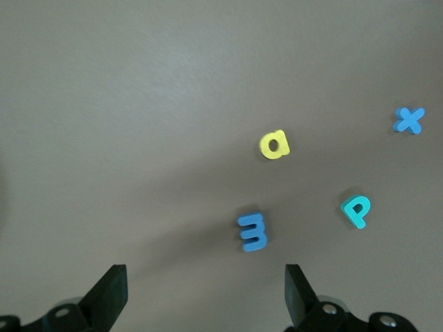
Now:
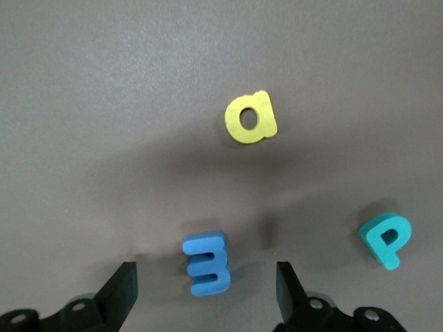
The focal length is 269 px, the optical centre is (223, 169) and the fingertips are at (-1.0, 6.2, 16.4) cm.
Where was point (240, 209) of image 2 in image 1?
[270, 197]
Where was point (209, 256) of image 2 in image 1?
[253, 226]
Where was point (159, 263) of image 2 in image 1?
[223, 232]
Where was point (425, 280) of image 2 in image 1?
[382, 234]
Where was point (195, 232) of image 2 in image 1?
[244, 212]
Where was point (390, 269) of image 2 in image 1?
[360, 228]
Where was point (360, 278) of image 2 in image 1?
[343, 235]
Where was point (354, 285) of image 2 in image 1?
[340, 240]
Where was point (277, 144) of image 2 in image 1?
[290, 158]
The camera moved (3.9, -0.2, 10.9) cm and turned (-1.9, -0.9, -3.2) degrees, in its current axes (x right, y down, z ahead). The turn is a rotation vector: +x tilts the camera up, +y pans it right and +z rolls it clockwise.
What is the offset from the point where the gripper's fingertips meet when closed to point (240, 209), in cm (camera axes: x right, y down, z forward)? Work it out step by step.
In image 1: (270, 197)
Lens distortion: small
Corrected for the turn = (270, 197) rotated by (1.9, 0.9, 3.2) degrees = (273, 191)
Parallax in x = 273 − 240 = 33 px
Pixels from centre = 273 − 223 = 50 px
Depth = (focal length × move right − pixels from centre × move ahead) / parallax = (269 × 3.9 − 50 × 10.9) / 33 = (1049.1 − 545) / 33 = 504.1 / 33 = 15.3 cm
Right of the camera = (x − centre x) × depth / focal length = (240 − 223) × 15.3 / 269 = 1.0 cm
Down from the camera = (y − centre y) × depth / focal length = (209 − 169) × 15.3 / 269 = 2.3 cm
Offset = (right, down, depth) − fingertips = (1.0, 2.3, 15.3) − (-1.0, 6.2, 16.4) = (2.0, -3.9, -1.1) cm
Between the fingers? no
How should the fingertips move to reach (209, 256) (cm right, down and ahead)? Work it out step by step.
In image 1: (253, 226)
Lens distortion: small
Corrected for the turn = (253, 226) rotated by (1.9, 0.9, 3.2) degrees = (254, 219)
Parallax in x = 254 − 209 = 45 px
Pixels from centre = 254 − 223 = 31 px
Depth = (focal length × move right − pixels from centre × move ahead) / parallax = (269 × 3.9 − 31 × 10.9) / 45 = (1049.1 − 337.9) / 45 = 711.2 / 45 = 15.8 cm
Right of the camera = (x − centre x) × depth / focal length = (209 − 223) × 15.8 / 269 = -0.8 cm
Down from the camera = (y − centre y) × depth / focal length = (256 − 169) × 15.8 / 269 = 5.1 cm
Offset = (right, down, depth) − fingertips = (-0.8, 5.1, 15.8) − (-1.0, 6.2, 16.4) = (0.2, -1.1, -0.6) cm
Between the fingers? maybe
